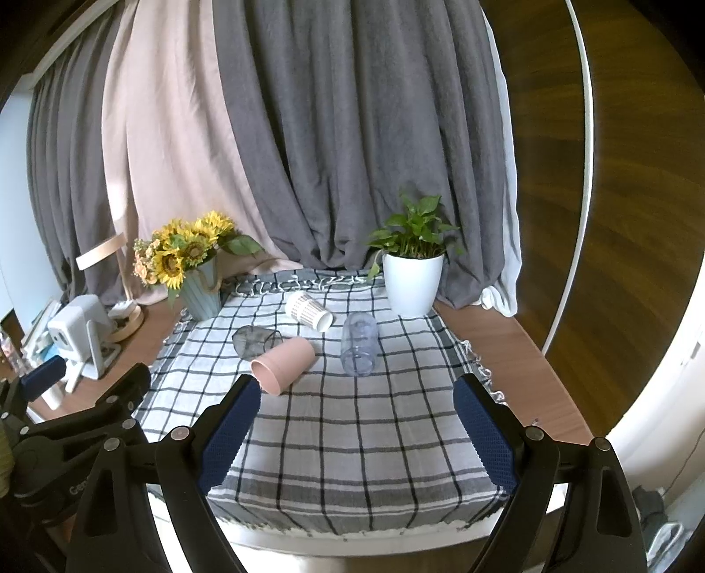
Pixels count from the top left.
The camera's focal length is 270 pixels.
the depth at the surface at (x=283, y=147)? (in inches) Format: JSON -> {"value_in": 23.8}
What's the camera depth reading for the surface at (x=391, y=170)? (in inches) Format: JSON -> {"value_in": 24.3}
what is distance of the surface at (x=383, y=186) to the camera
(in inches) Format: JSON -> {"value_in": 26.0}
